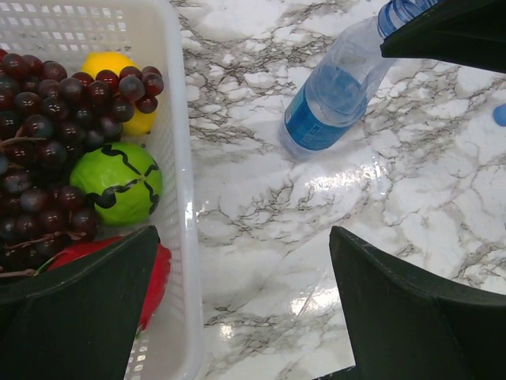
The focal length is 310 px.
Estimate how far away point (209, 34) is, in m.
0.398
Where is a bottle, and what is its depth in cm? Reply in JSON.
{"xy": [330, 102], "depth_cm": 26.5}
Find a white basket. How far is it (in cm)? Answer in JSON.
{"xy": [60, 31], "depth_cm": 29.4}
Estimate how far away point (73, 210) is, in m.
0.252
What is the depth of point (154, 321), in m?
0.301
